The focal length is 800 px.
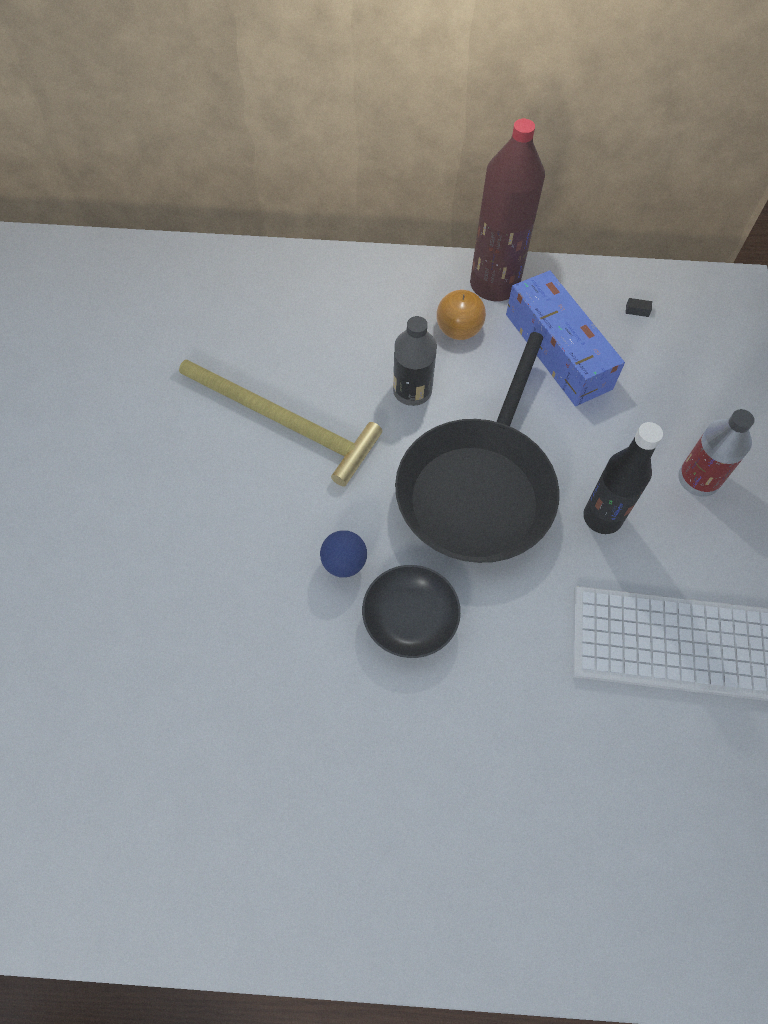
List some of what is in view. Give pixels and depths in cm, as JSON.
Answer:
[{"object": "block", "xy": [638, 307], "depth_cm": 136.0}, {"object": "bowl", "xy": [411, 611], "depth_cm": 112.1}]

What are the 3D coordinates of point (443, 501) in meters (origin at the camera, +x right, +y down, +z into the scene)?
(0.089, -0.016, 1.201)

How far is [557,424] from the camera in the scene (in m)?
1.27

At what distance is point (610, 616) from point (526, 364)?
1.343 ft

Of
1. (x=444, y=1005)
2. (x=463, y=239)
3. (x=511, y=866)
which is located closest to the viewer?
(x=444, y=1005)

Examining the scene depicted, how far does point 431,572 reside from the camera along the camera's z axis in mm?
1121

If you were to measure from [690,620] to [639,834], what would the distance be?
0.966ft

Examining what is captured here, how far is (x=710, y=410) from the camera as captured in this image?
128.6 centimetres

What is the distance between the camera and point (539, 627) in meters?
1.12

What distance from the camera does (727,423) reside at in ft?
3.61

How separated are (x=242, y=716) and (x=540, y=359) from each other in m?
0.74

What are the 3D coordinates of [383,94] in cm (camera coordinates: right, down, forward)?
(-0.1, -69.8, 133.5)

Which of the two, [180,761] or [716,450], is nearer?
[180,761]

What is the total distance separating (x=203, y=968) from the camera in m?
0.92

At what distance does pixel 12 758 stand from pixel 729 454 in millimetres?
1041

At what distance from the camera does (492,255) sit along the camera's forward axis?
1297 mm

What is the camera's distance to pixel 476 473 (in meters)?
1.22

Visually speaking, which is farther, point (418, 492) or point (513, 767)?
point (418, 492)
